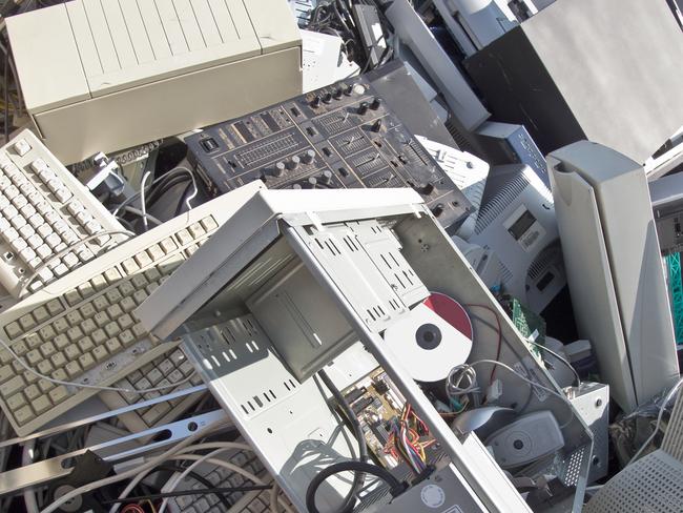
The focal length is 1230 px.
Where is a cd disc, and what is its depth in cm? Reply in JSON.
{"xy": [432, 337], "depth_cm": 163.4}
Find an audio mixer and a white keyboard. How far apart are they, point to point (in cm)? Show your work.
Audio mixer: pixel (326, 149), depth ≈ 194.1 cm
White keyboard: pixel (153, 378), depth ≈ 166.5 cm
Offset in the image plane ≈ 40.4 cm
Depth offset = 194.1 - 166.5 = 27.6 cm
Distance = sqrt(offset in the image plane^2 + depth offset^2) = sqrt(40.4^2 + 27.6^2) = 48.9 cm
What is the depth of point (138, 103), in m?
1.852
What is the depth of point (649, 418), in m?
1.808
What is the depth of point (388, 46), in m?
2.263
